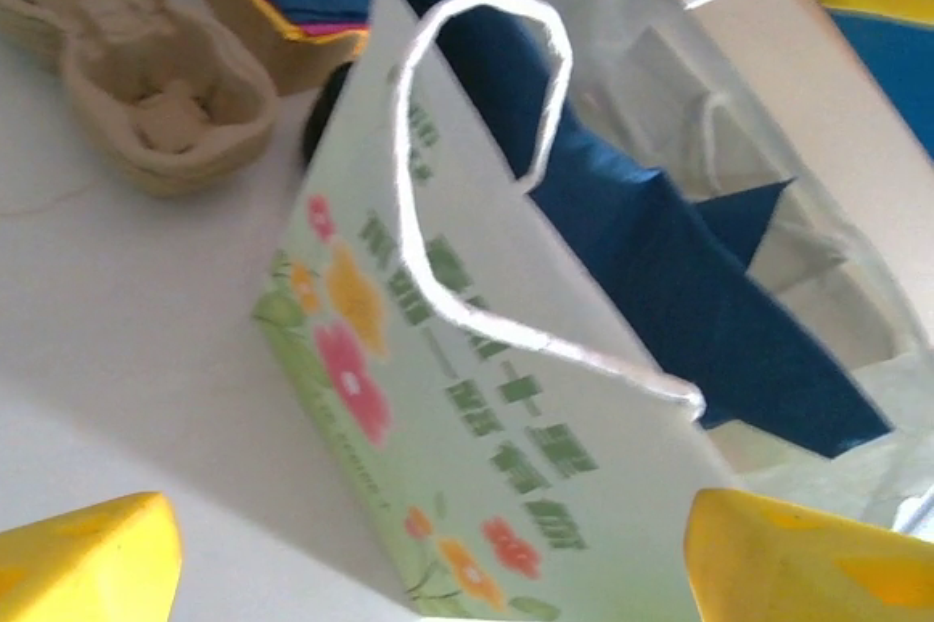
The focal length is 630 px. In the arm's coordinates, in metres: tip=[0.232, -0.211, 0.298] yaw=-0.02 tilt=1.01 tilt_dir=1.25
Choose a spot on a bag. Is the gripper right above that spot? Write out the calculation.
Bag: pixel (524, 463)
Spot straight below the gripper: (199, 601)
Error right in the image ~ 0.077 m
Error up in the image ~ 0.036 m
Image right, in the arm's axes = (cos(yaw), sin(yaw)) = (cos(-0.02), sin(-0.02)) = (1.000, -0.020)
Image up, in the arm's axes = (-sin(yaw), cos(yaw)) = (0.020, 1.000)
Move = error right * image right + error up * image up = 0.077 * (1.000, -0.020) + 0.036 * (0.020, 1.000) = (0.078, 0.034) m
Goal = tip + move = (0.232, -0.211) + (0.078, 0.034) = (0.310, -0.177) m
Length of the move = sqrt(0.078**2 + 0.034**2) = 0.085 m
Lined up (within 0.02 m)? 0.085 >= 0.02, so no
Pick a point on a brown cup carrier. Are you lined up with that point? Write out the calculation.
Brown cup carrier: pixel (167, 90)
Spot straight below the gripper: (199, 601)
Error right in the image ~ -0.068 m
Error up in the image ~ 0.291 m
Image right, in the arm's axes = (cos(yaw), sin(yaw)) = (cos(-0.02), sin(-0.02)) = (1.000, -0.020)
Image up, in the arm's axes = (-sin(yaw), cos(yaw)) = (0.020, 1.000)
Move = error right * image right + error up * image up = -0.068 * (1.000, -0.020) + 0.291 * (0.020, 1.000) = (-0.062, 0.292) m
Goal = tip + move = (0.232, -0.211) + (-0.062, 0.292) = (0.170, 0.081) m
Length of the move = sqrt((-0.062)**2 + 0.292**2) = 0.299 m
Lined up (within 0.02 m)? 0.299 >= 0.02, so no
